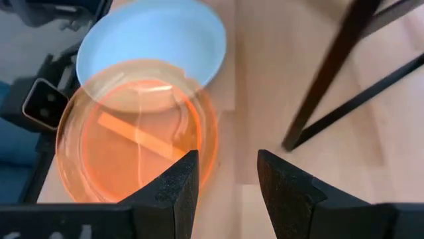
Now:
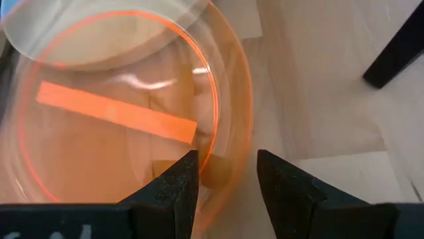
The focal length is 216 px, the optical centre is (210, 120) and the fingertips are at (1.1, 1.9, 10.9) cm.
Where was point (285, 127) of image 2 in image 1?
[237, 164]
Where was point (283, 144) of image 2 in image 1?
[234, 173]
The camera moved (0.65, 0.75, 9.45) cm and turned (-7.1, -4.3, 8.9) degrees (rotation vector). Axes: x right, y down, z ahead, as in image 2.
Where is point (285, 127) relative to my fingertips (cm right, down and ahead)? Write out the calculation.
Match in image 1: (237, 164)
Lens distortion: small
Without the rotation = (237, 164) rotated by (7.1, 4.3, -8.9) degrees = (257, 131)
Disparity in x = 257 - 285 = -28 px
Pixels from centre = 257 - 210 = 47 px
Depth = (focal length * move right - pixels from centre * move ahead) / disparity = (216 * 0.65 - 47 * 9.45) / (-28) = (140.4 - 444.15) / (-28) = -303.75 / (-28) = 10.8 cm
Right of the camera = (x - centre x) * depth / focal length = (285 - 210) * 10.8 / 216 = 3.8 cm
Down from the camera = (y - centre y) * depth / focal length = (127 - 120) * 10.8 / 216 = 0.4 cm
From the fingertips = (right, down, depth) - fingertips = (3.8, 0.4, 10.8) - (1.1, 1.9, 10.9) = (2.7, -1.5, -0.1) cm
Between the fingers? maybe
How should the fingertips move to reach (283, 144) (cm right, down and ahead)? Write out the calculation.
Match in image 1: (234, 173)
Lens distortion: small
Without the rotation = (234, 173) rotated by (7.1, 4.3, -8.9) degrees = (256, 140)
Disparity in x = 256 - 283 = -27 px
Pixels from centre = 256 - 210 = 46 px
Depth = (focal length * move right - pixels from centre * move ahead) / disparity = (216 * 0.65 - 46 * 9.45) / (-27) = (140.4 - 434.7) / (-27) = -294.3 / (-27) = 10.9 cm
Right of the camera = (x - centre x) * depth / focal length = (283 - 210) * 10.9 / 216 = 3.7 cm
Down from the camera = (y - centre y) * depth / focal length = (144 - 120) * 10.9 / 216 = 1.2 cm
From the fingertips = (right, down, depth) - fingertips = (3.7, 1.2, 10.9) - (1.1, 1.9, 10.9) = (2.6, -0.7, 0.0) cm
Between the fingers? maybe
